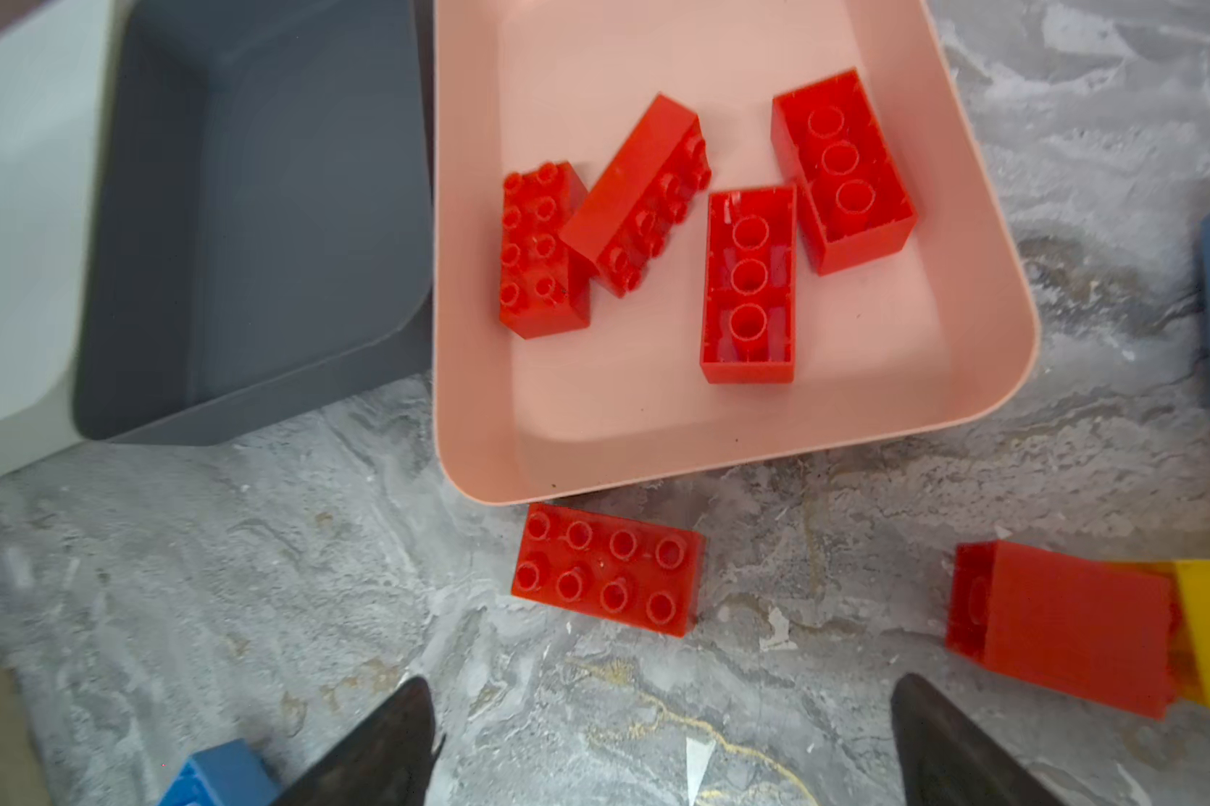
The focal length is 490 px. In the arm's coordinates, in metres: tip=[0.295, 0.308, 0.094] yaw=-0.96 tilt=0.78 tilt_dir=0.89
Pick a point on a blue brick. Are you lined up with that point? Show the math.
Blue brick: at (219, 791)
Spot straight below the gripper: (716, 644)
Gap right in the image ~ -0.180 m
Gap up in the image ~ -0.048 m
Image right, in the arm's axes = (cos(yaw), sin(yaw)) = (cos(-0.96), sin(-0.96)) = (0.574, -0.819)
Image up, in the arm's axes = (-sin(yaw), cos(yaw)) = (0.819, 0.574)
Move = gap right * image right + gap up * image up = -0.180 * (0.574, -0.819) + (-0.048) * (0.819, 0.574) = (-0.143, 0.120) m
Target = tip + move = (0.295, 0.308) + (-0.143, 0.120) = (0.152, 0.428) m
Distance to move = sqrt((-0.143)**2 + 0.120**2) = 0.187 m
Lined up (within 0.02 m)? 0.187 >= 0.02, so no
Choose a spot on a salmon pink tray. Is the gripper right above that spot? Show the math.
Salmon pink tray: at (591, 408)
Spot straight below the gripper: (716, 644)
Gap right in the image ~ -0.048 m
Gap up in the image ~ 0.083 m
Image right, in the arm's axes = (cos(yaw), sin(yaw)) = (cos(-0.96), sin(-0.96)) = (0.574, -0.819)
Image up, in the arm's axes = (-sin(yaw), cos(yaw)) = (0.819, 0.574)
Move = gap right * image right + gap up * image up = -0.048 * (0.574, -0.819) + 0.083 * (0.819, 0.574) = (0.040, 0.087) m
Target = tip + move = (0.295, 0.308) + (0.040, 0.087) = (0.335, 0.395) m
Distance to move = sqrt(0.040**2 + 0.087**2) = 0.096 m
Lined up (within 0.02 m)? 0.096 >= 0.02, so no
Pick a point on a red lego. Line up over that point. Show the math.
Red lego: at (857, 212)
Spot straight below the gripper: (716, 644)
Gap right in the image ~ 0.059 m
Gap up in the image ~ 0.140 m
Image right, in the arm's axes = (cos(yaw), sin(yaw)) = (cos(-0.96), sin(-0.96)) = (0.574, -0.819)
Image up, in the arm's axes = (-sin(yaw), cos(yaw)) = (0.819, 0.574)
Move = gap right * image right + gap up * image up = 0.059 * (0.574, -0.819) + 0.140 * (0.819, 0.574) = (0.149, 0.032) m
Target = tip + move = (0.295, 0.308) + (0.149, 0.032) = (0.444, 0.340) m
Distance to move = sqrt(0.149**2 + 0.032**2) = 0.152 m
Lined up before moving (within 0.02 m)? 0.152 >= 0.02, so no
